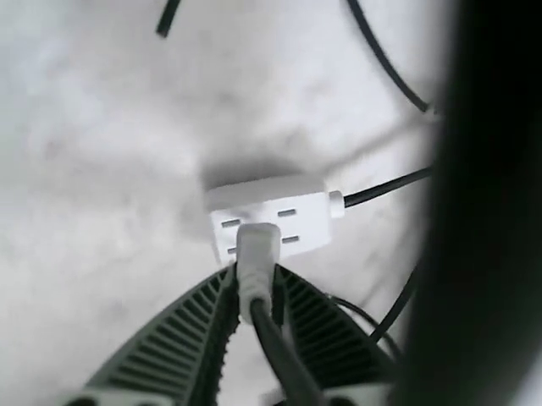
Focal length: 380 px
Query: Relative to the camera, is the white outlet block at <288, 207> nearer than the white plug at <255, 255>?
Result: No
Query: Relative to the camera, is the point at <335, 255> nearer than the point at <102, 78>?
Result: No
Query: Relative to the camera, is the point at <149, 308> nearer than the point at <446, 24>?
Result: No
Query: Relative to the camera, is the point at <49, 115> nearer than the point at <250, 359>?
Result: Yes
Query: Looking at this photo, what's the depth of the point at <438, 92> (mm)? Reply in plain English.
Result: The camera sees the point at <438, 92> at a depth of 159 mm.
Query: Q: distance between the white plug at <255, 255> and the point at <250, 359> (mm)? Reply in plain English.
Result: As the crow flies, the white plug at <255, 255> to the point at <250, 359> is 103 mm.
